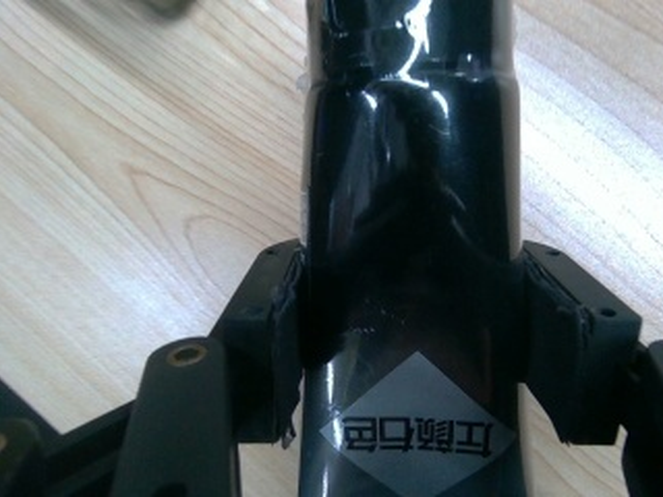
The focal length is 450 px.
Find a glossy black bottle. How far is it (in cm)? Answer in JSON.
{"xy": [411, 145], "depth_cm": 7.6}
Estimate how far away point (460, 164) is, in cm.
7.7
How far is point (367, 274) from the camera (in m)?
0.079
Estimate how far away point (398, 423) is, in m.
0.076
